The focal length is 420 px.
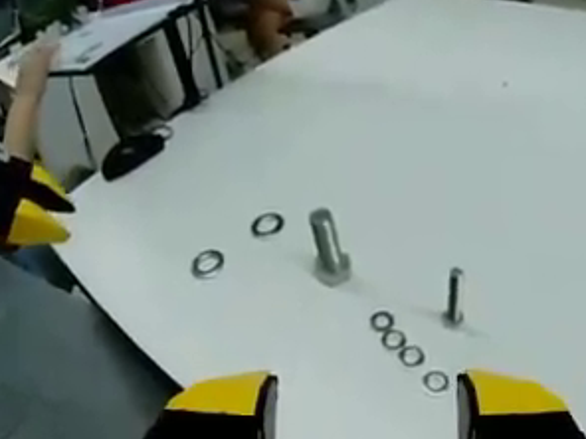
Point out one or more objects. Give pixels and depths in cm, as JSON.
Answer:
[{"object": "thick stud", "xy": [331, 246], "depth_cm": 34.5}]

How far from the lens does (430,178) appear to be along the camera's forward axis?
0.434 metres

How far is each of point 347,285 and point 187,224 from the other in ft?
0.699

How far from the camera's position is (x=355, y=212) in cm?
42.1

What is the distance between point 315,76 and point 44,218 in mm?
572

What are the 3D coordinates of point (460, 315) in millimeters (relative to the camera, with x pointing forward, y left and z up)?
(295, -125, -75)

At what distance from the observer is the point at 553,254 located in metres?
0.316

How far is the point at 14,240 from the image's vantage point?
250 mm

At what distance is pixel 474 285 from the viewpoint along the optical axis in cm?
31.9

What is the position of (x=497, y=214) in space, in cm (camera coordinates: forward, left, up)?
(37.1, -19.7, 0.3)

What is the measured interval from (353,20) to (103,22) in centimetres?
62.2

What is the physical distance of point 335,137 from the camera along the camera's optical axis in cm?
54.4

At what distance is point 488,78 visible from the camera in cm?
59.0

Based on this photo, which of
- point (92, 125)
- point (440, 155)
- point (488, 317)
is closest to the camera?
point (488, 317)

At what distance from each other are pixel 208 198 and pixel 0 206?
0.929 ft

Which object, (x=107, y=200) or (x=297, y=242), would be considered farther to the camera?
(x=107, y=200)

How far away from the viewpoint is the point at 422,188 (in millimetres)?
426

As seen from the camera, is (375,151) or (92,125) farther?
(92,125)
